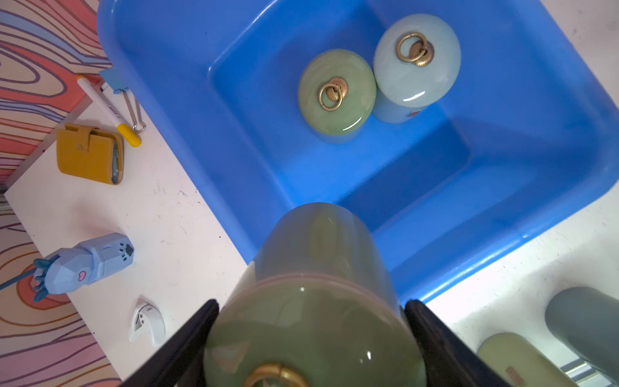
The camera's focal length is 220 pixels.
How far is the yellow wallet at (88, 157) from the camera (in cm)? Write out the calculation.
Real size ≈ 8.0 cm
Edge pixels: (84, 178), (96, 127)
Size in pixels = √((96 − 84)² + (178 − 127)²) = 52 px
Distance from the camera = focal length × real size ÷ size in pixels = 220 × 8.0 ÷ 52 = 33.8 cm
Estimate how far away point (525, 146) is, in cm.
21.5
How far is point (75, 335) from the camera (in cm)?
42.1
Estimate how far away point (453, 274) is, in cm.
18.1
